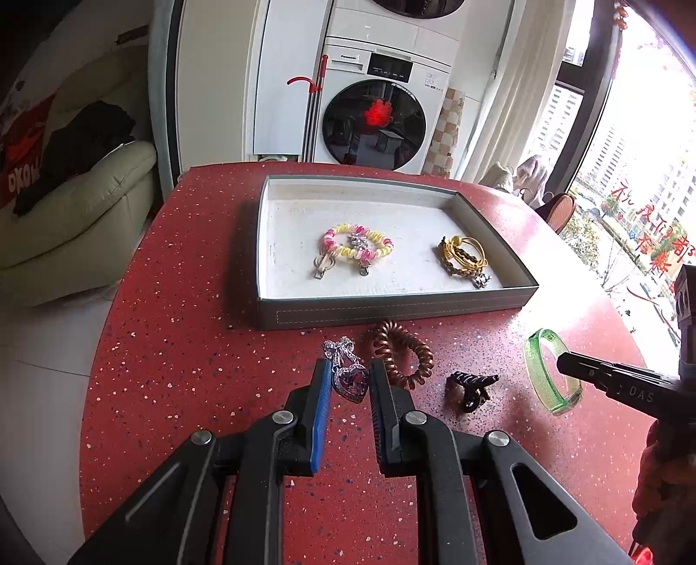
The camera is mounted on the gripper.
Tell me how far it is between the surface at 294,200 and the surface at 243,330.

206 millimeters

Depth check: is the surface at 199,331 in front of the surface at 406,407 from the camera's point of view? Answer yes or no.

no

Which sits further from the lens, the surface at 406,313 or the surface at 318,483?

the surface at 406,313

Please tell me the depth of the surface at 294,200 as seen from the camera.

334 millimeters

How far apart, point to point, are the surface at 406,407 and the surface at 318,483?

95 millimeters

Measure the surface at 353,73 to the surface at 199,331, straight line.

1182 millimeters

I'd like the distance from the camera to the surface at 353,73.

843 millimeters

what is distance of the surface at 243,330 to the camera

199 millimeters

